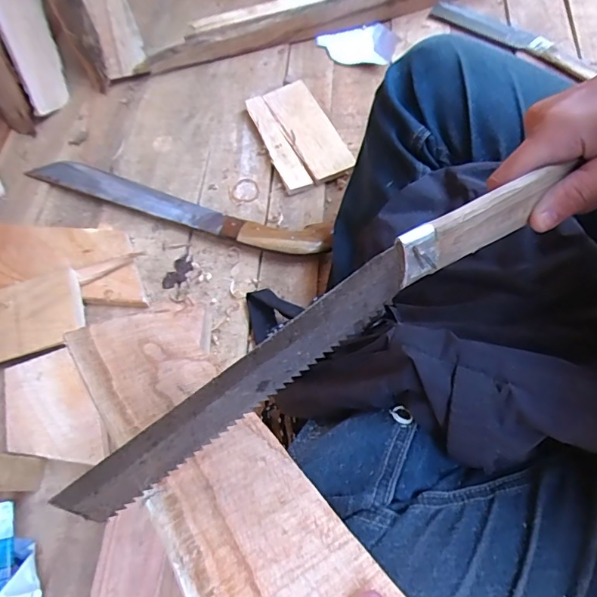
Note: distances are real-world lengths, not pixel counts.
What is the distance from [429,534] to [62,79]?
0.790 metres

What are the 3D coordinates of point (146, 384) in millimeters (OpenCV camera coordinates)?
(-90, 51, 275)

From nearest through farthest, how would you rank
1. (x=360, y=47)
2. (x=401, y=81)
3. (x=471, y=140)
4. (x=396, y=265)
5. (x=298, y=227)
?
(x=396, y=265) < (x=471, y=140) < (x=401, y=81) < (x=298, y=227) < (x=360, y=47)

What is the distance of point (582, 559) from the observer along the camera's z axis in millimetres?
225

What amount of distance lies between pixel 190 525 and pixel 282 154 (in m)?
0.507

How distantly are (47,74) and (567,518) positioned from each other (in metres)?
0.817

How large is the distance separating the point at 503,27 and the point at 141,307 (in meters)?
0.696

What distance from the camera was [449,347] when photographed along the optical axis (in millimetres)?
263

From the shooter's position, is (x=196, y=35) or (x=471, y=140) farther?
(x=196, y=35)

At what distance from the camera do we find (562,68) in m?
0.672

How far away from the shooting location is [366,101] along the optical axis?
67.9 cm

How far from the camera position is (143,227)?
23.40 inches

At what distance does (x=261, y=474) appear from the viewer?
238mm

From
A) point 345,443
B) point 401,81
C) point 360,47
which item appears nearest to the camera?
point 345,443

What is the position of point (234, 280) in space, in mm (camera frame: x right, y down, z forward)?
(-76, -21, 548)

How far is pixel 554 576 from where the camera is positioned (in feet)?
0.718

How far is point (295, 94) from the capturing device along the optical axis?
677mm

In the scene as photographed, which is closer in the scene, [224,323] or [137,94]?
[224,323]

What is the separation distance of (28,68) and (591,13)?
857mm

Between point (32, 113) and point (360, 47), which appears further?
point (360, 47)

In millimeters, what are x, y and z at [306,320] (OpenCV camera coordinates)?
(4, 10, 212)

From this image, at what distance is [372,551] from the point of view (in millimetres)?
221

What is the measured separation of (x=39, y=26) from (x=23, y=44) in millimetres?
43
